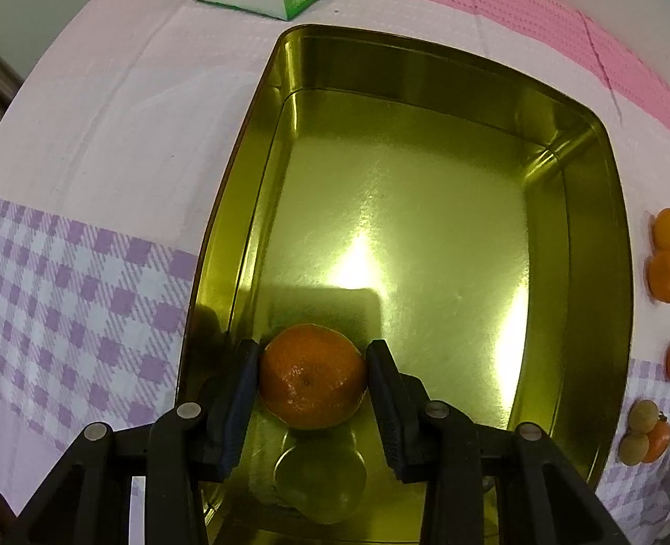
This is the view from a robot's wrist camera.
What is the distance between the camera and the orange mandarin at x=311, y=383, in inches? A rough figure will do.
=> 4 in
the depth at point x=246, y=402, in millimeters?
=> 92 mm
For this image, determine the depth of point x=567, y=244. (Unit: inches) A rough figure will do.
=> 6 in
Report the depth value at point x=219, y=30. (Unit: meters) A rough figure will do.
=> 0.17 m
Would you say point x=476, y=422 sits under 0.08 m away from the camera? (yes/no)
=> no
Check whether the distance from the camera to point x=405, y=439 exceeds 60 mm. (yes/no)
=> yes
